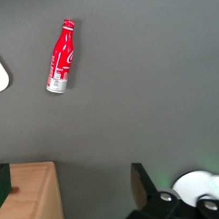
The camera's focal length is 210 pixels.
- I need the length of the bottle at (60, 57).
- 7.2 inches
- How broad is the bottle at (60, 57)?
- 2.0 inches
